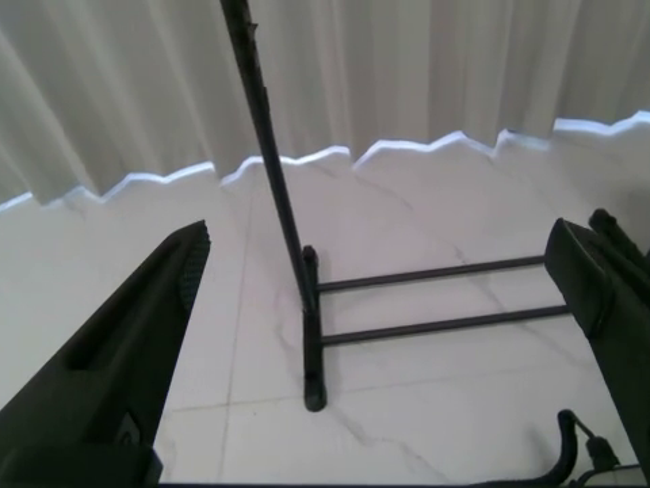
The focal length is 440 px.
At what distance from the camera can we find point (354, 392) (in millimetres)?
833

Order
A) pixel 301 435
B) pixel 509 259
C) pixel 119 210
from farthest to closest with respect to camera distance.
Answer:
pixel 119 210 → pixel 509 259 → pixel 301 435

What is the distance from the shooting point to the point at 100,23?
1103mm

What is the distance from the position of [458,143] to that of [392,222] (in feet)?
1.383

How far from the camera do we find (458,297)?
0.958 meters

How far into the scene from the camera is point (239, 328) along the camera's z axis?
97.5 centimetres

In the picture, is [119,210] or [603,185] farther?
[119,210]

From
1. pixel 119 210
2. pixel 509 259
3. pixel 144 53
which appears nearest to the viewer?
pixel 509 259

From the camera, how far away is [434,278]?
1.004m

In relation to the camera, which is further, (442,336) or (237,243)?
(237,243)

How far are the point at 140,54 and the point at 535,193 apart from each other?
1.119 meters

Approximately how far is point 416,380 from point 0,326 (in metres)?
0.970

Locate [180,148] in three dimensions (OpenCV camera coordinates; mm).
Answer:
(-442, -294, 1370)

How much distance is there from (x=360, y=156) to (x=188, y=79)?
21.00 inches

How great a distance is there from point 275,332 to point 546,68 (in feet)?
3.369

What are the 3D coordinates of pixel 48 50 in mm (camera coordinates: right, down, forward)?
(-708, -495, 1146)

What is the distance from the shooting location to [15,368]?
3.179ft

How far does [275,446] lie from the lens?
776mm

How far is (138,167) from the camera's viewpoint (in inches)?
55.75

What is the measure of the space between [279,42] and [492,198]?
70.3 centimetres

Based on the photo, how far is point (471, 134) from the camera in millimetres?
1357

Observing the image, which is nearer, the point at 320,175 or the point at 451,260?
the point at 451,260

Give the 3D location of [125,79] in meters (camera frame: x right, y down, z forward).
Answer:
(-0.540, -0.447, 1.208)
